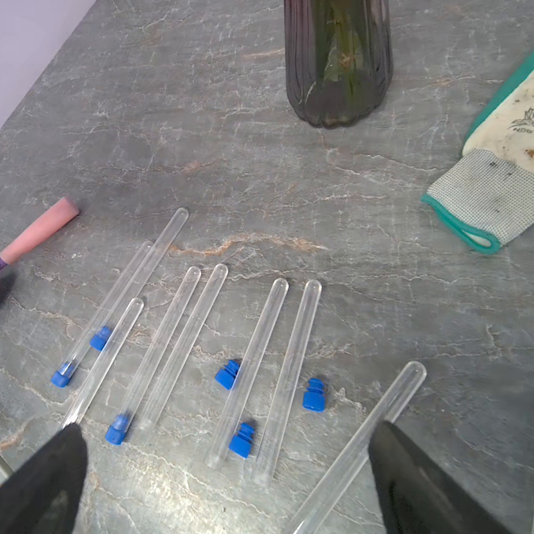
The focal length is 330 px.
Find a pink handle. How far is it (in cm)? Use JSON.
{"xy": [64, 210], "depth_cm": 40.7}
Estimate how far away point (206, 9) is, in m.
0.51
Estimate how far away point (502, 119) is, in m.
0.28
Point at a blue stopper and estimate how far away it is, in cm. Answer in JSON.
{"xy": [241, 442], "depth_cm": 25.6}
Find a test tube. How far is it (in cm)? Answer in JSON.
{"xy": [238, 394], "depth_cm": 27.4}
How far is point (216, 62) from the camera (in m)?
0.46
